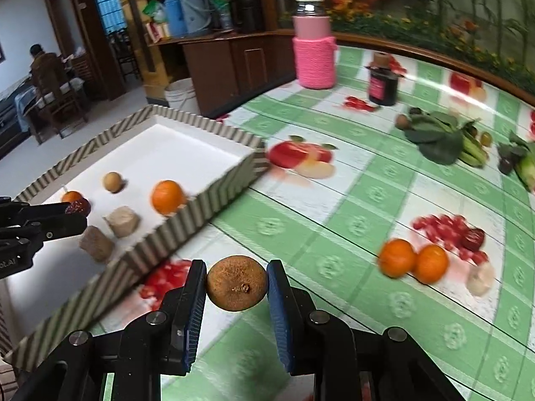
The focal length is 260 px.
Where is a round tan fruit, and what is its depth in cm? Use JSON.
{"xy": [113, 181], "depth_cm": 28.3}
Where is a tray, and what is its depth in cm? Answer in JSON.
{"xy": [52, 299], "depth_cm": 19.5}
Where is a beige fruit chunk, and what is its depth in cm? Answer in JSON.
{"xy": [123, 221], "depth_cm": 23.4}
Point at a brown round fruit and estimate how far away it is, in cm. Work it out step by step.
Position in the image: (237, 284)
Opposite edges: (237, 255), (237, 311)
Apparent span = 311 - 255 = 56 px
True span ~ 2.5 cm
Distance = focal length * true span / apparent span = 260 * 2.5 / 56 = 11.6 cm
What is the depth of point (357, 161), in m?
0.281
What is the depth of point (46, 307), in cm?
18.9
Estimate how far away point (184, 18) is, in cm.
130.5
